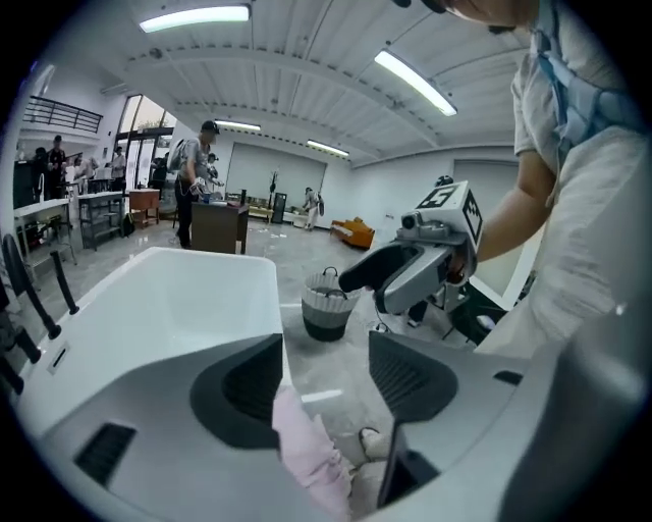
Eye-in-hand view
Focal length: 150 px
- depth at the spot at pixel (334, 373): 3 feet.
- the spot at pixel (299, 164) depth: 15 feet.
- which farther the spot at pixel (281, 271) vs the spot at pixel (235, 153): The spot at pixel (235, 153).
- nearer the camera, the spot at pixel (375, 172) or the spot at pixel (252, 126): The spot at pixel (252, 126).
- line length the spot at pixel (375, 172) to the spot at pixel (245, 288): 17 feet.
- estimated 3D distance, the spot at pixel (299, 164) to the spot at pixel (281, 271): 14 feet.
